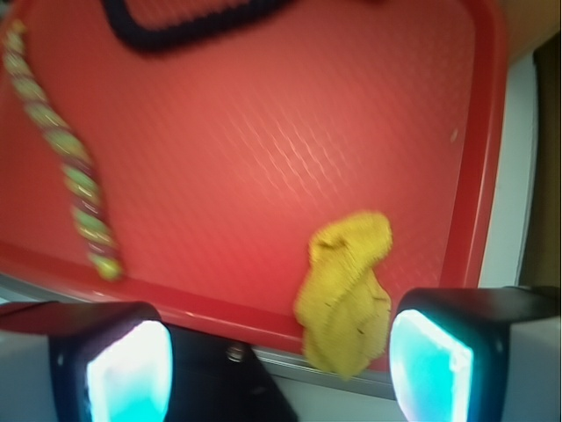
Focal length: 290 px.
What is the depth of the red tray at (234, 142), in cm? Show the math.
Physical span ≈ 23.9 cm
Edge pixels: (253, 25), (253, 343)
Span in pixels = 343 − 25 = 318 px
Distance from the camera = focal length × physical span ÷ span in pixels = 290 × 23.9 ÷ 318 = 21.8 cm
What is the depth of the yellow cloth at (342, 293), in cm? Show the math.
Physical span ≈ 10.7 cm
Edge pixels: (341, 377), (344, 220)
Span in pixels = √((344 − 341)² + (377 − 220)²) = 157 px
Distance from the camera = focal length × physical span ÷ span in pixels = 290 × 10.7 ÷ 157 = 19.8 cm
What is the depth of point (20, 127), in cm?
22.2
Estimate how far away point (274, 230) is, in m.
0.217
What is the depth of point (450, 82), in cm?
22.2
